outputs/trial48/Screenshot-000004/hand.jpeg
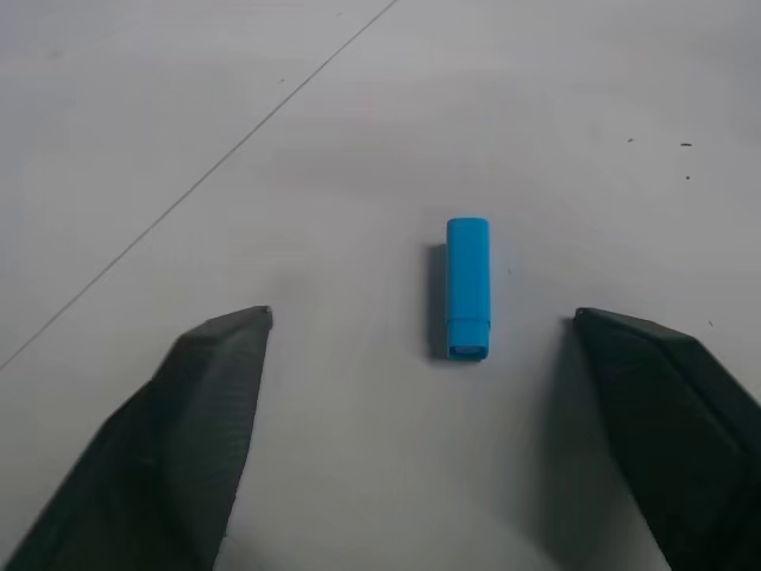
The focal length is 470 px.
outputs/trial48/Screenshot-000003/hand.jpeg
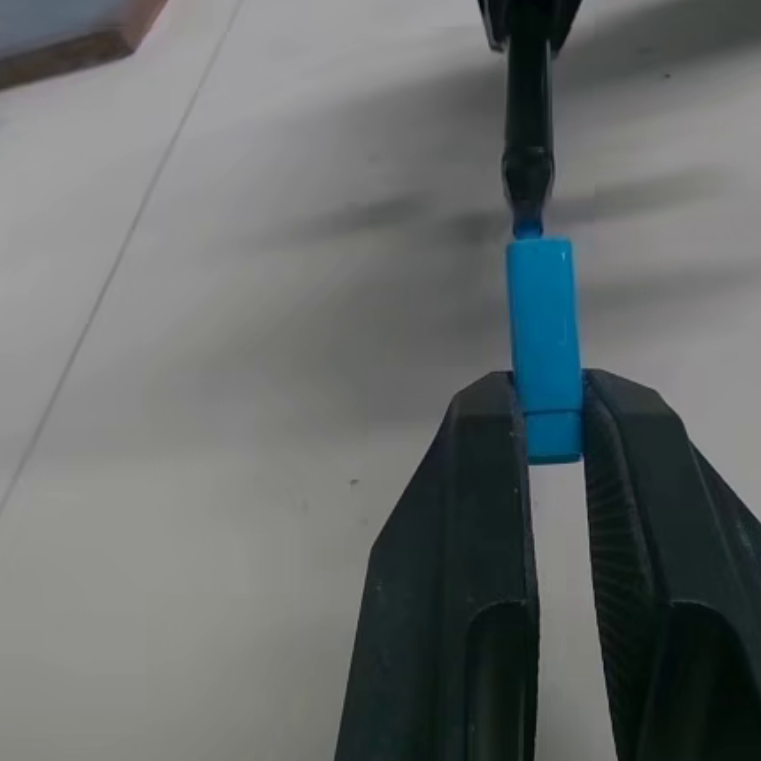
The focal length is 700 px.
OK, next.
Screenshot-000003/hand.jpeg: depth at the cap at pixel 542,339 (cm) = 10
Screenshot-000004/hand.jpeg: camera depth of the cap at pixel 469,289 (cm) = 10
